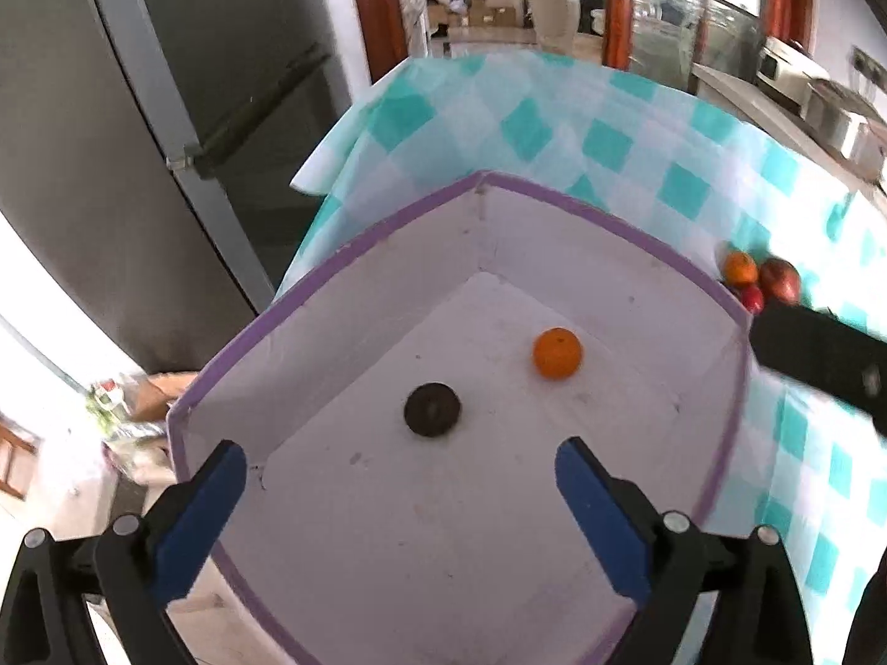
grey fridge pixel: (113, 165)
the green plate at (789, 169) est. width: not visible
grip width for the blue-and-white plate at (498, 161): blue-and-white plate not found
